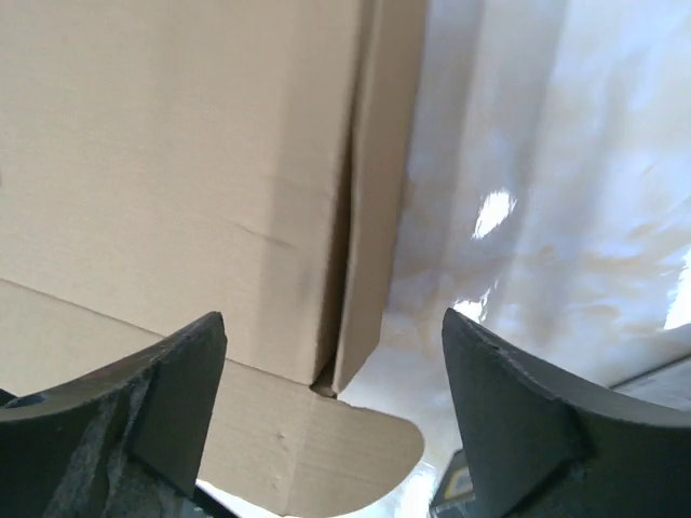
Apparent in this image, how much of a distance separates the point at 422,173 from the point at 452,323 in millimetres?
106

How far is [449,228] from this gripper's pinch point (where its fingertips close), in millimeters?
94

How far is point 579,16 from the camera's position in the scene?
0.568 feet

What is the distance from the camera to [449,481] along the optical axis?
0.665 ft

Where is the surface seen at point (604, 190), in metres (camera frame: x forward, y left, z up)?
(0.178, -0.110, 0.031)

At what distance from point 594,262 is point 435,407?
0.111 meters

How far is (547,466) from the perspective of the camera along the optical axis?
0.239 feet

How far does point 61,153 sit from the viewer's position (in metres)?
0.232

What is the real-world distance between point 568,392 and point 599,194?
5.09 inches

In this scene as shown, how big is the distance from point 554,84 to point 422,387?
16.4 cm

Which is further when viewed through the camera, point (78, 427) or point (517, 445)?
point (517, 445)

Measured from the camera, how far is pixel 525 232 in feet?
0.645

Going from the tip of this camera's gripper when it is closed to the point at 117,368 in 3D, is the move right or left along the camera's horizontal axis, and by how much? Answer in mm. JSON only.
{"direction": "left", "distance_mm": 47}

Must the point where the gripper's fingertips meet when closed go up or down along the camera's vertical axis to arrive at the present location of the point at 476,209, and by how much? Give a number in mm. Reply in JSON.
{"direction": "up", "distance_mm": 46}

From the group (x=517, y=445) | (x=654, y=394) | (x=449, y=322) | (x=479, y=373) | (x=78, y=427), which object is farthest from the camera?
(x=654, y=394)

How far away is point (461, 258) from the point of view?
21.4 centimetres

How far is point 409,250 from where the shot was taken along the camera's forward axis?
0.228m

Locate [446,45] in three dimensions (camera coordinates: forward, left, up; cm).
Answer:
(20.2, -4.9, 10.4)

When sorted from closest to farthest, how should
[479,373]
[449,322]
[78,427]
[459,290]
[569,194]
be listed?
[78,427], [479,373], [449,322], [569,194], [459,290]

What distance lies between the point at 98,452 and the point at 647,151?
205mm

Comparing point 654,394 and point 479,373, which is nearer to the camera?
point 479,373

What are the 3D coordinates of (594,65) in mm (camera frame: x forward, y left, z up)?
(173, -103, 82)

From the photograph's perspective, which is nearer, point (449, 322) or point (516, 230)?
point (449, 322)

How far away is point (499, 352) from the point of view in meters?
0.104

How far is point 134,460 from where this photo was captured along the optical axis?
0.260 feet

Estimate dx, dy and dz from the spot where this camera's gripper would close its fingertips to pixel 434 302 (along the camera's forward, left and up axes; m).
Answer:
(0.076, -0.051, -0.001)
